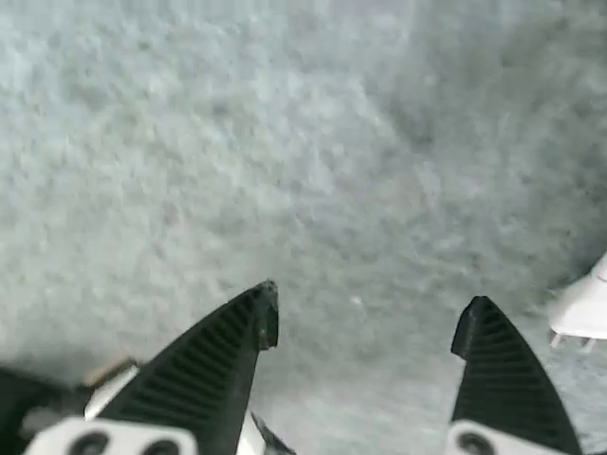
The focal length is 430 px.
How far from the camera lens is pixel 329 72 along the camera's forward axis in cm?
13.2

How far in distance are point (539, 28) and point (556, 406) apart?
0.316ft

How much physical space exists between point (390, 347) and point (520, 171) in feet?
0.337

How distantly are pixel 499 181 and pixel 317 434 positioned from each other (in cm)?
19.4

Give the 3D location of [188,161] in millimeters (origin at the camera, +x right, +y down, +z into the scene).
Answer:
(-46, -25, 159)

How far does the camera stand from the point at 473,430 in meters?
0.075

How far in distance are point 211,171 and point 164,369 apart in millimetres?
87

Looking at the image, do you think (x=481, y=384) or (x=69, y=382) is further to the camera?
(x=69, y=382)

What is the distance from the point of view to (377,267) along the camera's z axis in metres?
0.176

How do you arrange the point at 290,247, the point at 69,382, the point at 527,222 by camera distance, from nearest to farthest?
1. the point at 527,222
2. the point at 290,247
3. the point at 69,382

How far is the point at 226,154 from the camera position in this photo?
154mm

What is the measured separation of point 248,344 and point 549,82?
0.366ft

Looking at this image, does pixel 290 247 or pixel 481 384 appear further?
pixel 290 247

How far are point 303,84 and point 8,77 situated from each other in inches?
4.13

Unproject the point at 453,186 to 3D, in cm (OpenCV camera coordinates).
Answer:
(4.9, -1.4, 14.9)

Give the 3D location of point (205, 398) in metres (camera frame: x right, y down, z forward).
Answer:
(-0.021, 0.034, 0.086)

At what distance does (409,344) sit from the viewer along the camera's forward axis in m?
0.201

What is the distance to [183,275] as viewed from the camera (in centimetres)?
19.5

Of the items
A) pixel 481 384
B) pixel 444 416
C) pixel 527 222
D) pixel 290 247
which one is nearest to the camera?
pixel 481 384

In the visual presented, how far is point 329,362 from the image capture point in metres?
0.217

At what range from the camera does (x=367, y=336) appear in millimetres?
202

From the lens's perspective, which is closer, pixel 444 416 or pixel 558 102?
pixel 558 102

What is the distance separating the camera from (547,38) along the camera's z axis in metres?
0.118
